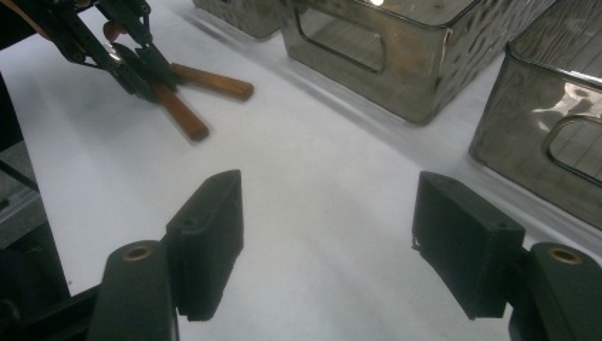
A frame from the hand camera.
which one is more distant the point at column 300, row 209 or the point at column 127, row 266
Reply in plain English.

That's the point at column 300, row 209.

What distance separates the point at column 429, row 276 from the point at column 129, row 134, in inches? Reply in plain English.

roughly 10.2 in

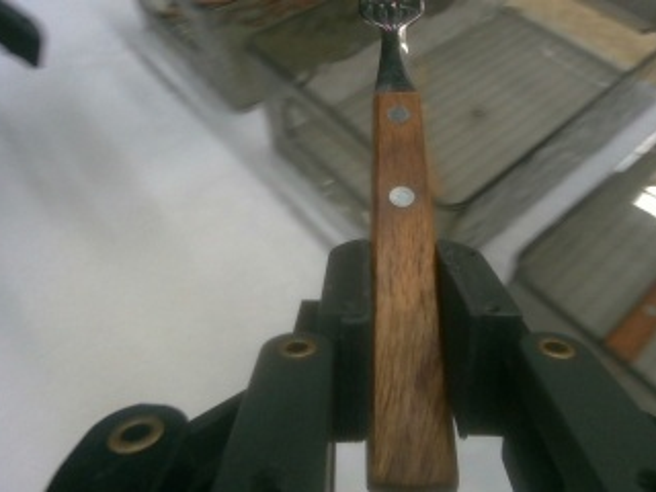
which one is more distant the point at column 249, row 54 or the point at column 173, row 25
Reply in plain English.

That's the point at column 173, row 25.

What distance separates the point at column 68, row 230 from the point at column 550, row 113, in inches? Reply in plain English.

roughly 12.8 in

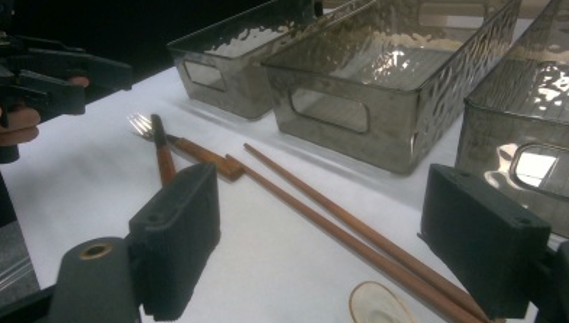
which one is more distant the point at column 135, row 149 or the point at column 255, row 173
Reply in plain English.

That's the point at column 135, row 149.

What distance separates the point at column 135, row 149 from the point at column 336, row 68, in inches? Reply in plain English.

roughly 10.2 in

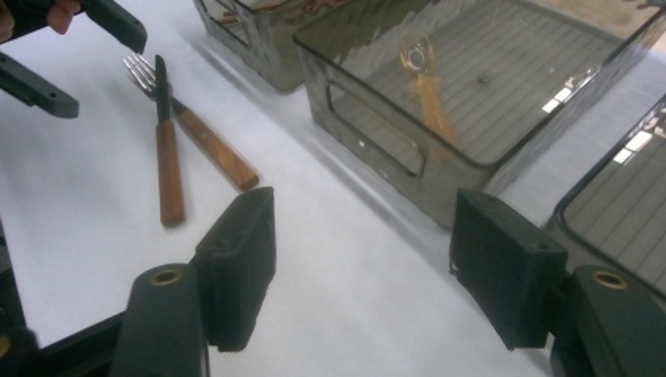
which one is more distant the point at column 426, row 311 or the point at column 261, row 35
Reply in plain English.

That's the point at column 261, row 35.

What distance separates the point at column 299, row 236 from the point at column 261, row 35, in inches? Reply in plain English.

roughly 6.0 in

